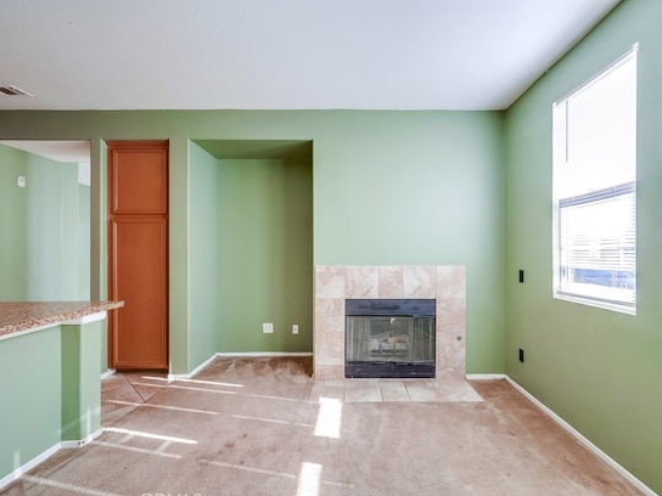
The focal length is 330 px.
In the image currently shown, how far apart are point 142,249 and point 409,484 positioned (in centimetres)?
323

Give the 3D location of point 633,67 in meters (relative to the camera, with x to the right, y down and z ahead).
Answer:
(1.70, -1.01, 1.78)

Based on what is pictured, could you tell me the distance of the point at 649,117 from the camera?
1.62m

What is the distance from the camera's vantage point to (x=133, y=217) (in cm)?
359

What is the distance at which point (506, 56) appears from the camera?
2.37 m

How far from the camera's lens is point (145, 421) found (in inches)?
102

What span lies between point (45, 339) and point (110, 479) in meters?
0.90

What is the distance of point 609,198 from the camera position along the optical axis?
6.39 feet

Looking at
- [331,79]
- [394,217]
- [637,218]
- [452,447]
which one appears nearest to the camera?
[637,218]

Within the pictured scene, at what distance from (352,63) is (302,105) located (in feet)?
2.91

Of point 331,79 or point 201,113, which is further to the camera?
point 201,113

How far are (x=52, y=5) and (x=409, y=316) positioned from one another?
341cm

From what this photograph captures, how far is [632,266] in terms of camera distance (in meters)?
1.76

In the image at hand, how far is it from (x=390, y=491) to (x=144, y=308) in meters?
2.96

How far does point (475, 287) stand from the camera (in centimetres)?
330

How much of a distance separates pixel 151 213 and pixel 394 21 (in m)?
2.89

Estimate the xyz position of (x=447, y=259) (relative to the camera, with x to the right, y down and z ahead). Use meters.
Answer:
(1.19, 0.12, 3.32)

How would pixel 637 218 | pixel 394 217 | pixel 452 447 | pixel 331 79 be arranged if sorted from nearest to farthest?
pixel 637 218 → pixel 452 447 → pixel 331 79 → pixel 394 217

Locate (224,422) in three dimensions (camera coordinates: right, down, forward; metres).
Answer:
(-0.78, 1.30, 2.54)

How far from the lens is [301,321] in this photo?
13.5 ft

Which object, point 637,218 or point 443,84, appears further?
point 443,84

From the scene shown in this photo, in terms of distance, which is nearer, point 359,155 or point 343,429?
point 343,429

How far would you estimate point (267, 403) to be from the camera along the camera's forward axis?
2833mm
